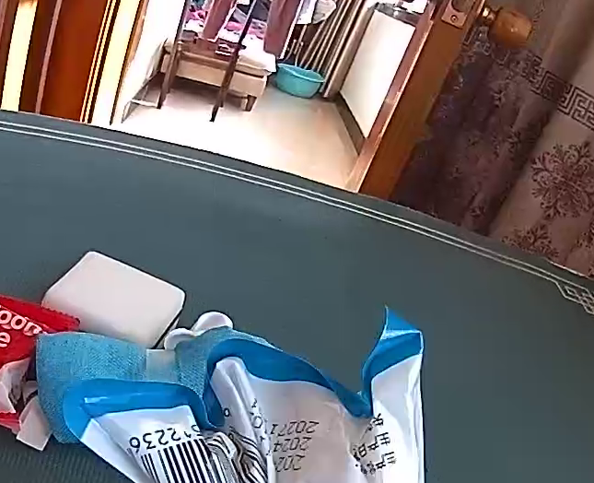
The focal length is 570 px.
**Question:** Which is closer: the spot at <313, 70>, the spot at <383, 138>?
**Answer:** the spot at <383, 138>

**Question:** Which object, the spot at <48, 476> or the spot at <459, 319>, has more distance to the camera?
**Answer:** the spot at <459, 319>

**Question:** Which is further into the scene, the spot at <511, 45> or the spot at <96, 93>?
**Answer:** the spot at <96, 93>

**Question:** how far apart the spot at <511, 45> and the spot at <96, 93>
Answer in mm.
**Answer:** 1072 millimetres

